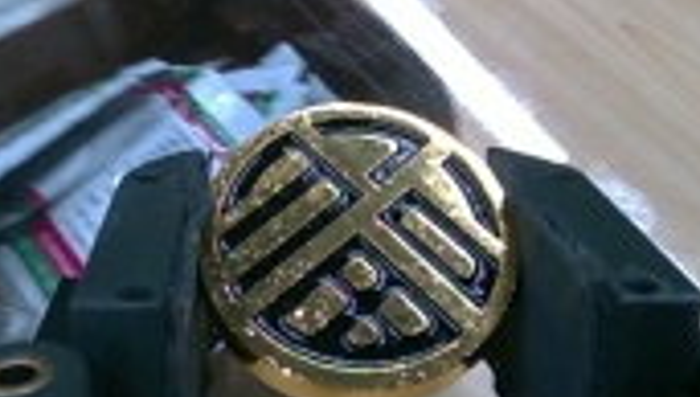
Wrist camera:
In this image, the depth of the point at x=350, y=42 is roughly 0.292 metres.
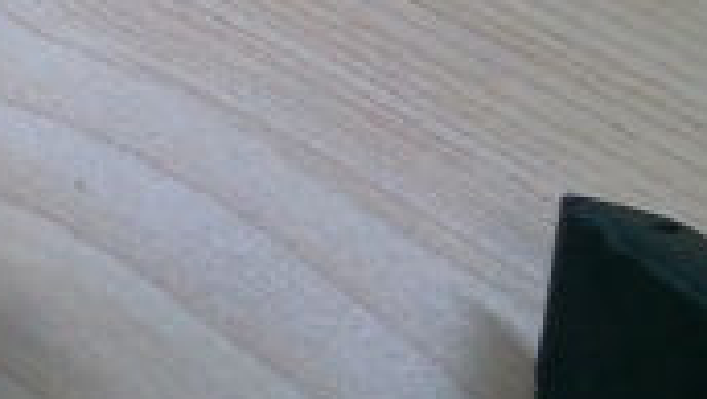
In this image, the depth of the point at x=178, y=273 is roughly 0.108 metres.
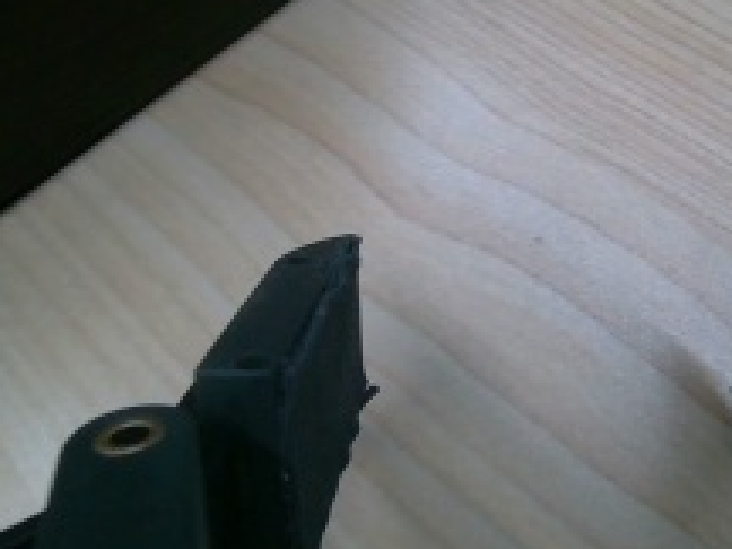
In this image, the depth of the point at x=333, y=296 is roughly 0.082 metres.
